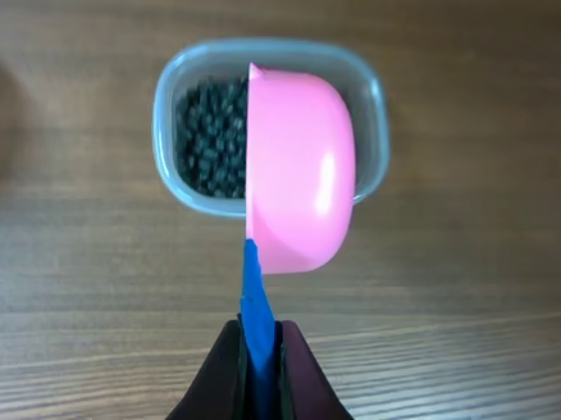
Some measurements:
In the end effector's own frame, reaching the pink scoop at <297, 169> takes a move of 10 mm right, 29 mm up and 32 mm forward.
